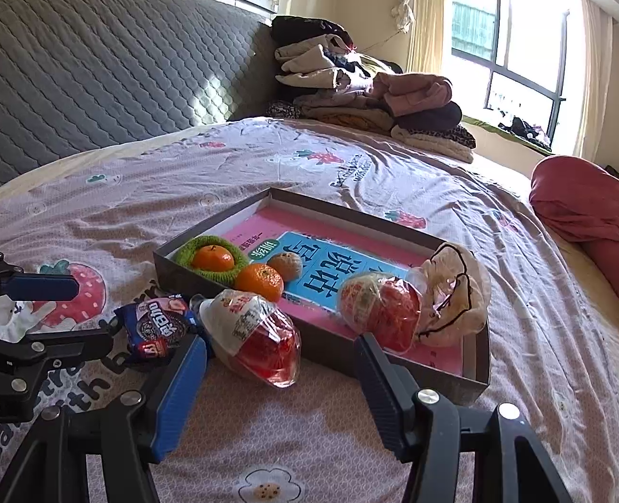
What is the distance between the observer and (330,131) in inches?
36.45

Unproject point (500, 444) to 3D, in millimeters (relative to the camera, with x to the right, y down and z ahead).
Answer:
(52, 48, 52)

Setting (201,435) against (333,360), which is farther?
(333,360)

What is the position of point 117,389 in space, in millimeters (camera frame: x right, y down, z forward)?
(-131, 95, 154)

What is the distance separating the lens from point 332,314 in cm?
25.4

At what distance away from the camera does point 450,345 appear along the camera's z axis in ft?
0.687

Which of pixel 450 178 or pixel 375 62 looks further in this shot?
pixel 375 62

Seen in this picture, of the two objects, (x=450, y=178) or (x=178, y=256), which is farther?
(x=450, y=178)

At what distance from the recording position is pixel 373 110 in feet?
4.000

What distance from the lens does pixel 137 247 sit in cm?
29.7

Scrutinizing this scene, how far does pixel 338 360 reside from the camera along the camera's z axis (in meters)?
0.203

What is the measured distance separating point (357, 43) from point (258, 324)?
292.8 cm

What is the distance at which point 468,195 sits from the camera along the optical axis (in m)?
0.622

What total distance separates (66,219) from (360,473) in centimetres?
45.3

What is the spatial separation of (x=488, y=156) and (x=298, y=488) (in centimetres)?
302.0

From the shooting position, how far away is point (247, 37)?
3.552 ft

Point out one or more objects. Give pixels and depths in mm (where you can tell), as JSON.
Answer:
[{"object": "blue cookie packet", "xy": [157, 322], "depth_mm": 185}, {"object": "grey padded headboard", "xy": [69, 72], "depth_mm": 454}, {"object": "wrapped toy egg", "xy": [380, 306], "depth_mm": 208}, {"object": "grey box tray", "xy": [473, 375]}]

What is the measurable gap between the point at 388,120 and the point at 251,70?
0.666 meters
